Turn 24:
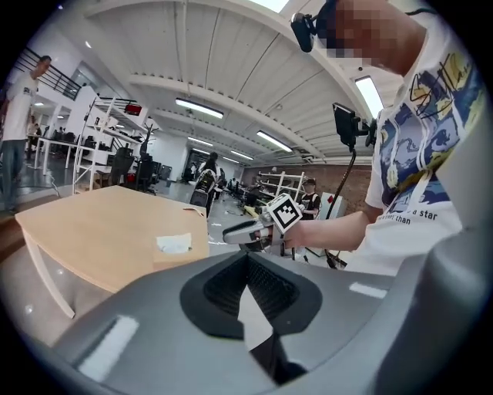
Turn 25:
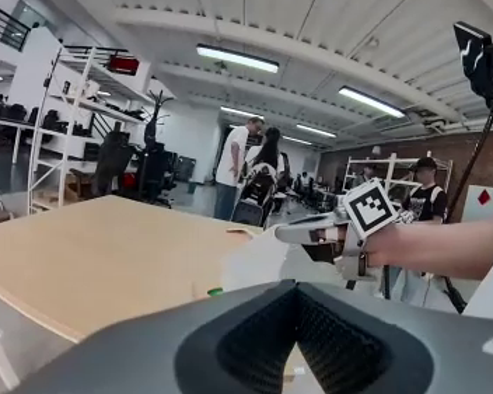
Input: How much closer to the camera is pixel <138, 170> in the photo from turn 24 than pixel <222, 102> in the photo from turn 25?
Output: 3.64 m
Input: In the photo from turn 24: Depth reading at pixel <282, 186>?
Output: 4.25 m
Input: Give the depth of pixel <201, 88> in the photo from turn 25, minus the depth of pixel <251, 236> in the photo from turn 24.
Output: 4.96 m
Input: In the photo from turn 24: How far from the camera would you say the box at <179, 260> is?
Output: 0.30 m
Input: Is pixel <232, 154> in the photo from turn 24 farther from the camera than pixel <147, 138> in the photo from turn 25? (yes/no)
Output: yes
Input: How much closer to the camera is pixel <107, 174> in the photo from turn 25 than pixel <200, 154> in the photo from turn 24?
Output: 2.84 m
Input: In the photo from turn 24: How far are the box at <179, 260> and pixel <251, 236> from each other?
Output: 0.24 m
